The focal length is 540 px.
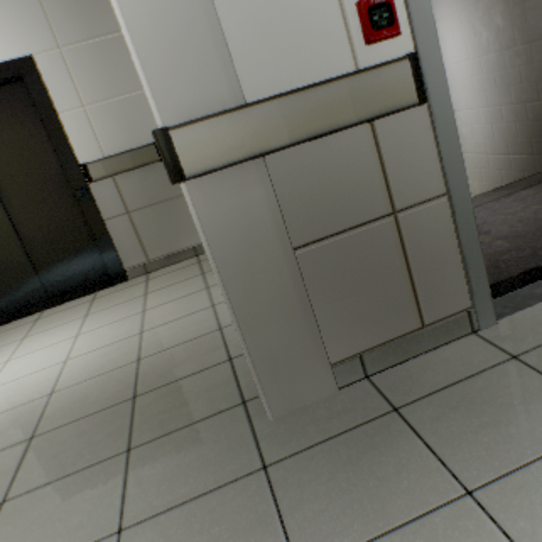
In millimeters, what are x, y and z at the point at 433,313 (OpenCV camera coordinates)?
(681, 177, 2183)

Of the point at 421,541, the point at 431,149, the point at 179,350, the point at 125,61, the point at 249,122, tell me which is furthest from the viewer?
the point at 125,61

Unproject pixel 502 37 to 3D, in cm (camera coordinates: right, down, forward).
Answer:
(216, -216, 484)

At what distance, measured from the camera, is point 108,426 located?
2553 mm

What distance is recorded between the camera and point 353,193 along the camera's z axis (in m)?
2.01

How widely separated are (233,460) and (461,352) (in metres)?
0.98

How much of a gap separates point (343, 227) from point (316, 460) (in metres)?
0.84

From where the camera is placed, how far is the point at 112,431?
8.18ft

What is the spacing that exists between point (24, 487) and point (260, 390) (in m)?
1.06

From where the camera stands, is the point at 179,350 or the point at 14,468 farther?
the point at 179,350

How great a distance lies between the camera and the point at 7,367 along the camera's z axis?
396cm

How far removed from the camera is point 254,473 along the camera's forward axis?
184 cm

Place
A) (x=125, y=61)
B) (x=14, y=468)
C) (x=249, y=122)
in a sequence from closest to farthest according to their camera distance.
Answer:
(x=249, y=122), (x=14, y=468), (x=125, y=61)

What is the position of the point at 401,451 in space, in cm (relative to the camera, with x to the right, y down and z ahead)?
(42, 58, 168)

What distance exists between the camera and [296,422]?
6.69 feet

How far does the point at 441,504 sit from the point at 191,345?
1999mm

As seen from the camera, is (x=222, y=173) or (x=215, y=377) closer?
(x=222, y=173)

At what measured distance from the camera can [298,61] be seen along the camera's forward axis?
187 cm

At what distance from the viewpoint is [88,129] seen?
16.7ft

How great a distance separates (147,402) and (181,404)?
23cm

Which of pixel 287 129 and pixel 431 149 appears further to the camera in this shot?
pixel 431 149

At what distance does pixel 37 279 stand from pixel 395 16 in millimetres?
4497

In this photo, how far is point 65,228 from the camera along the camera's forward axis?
533 centimetres
